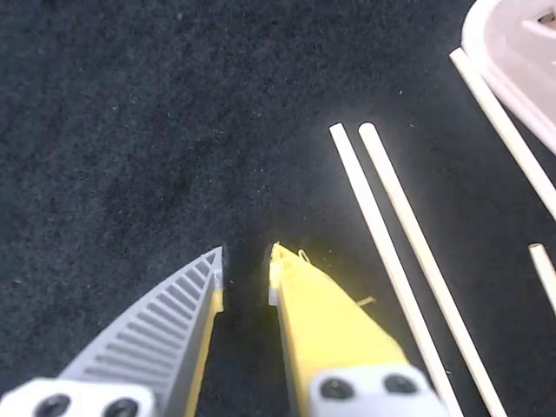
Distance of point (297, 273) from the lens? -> The depth is 115 mm.
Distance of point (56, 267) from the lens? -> The depth is 132 mm.
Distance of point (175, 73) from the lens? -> The depth is 136 mm.
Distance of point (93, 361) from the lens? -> The depth is 80 mm.
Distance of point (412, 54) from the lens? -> The depth is 148 mm.
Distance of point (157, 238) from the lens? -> The depth is 136 mm.
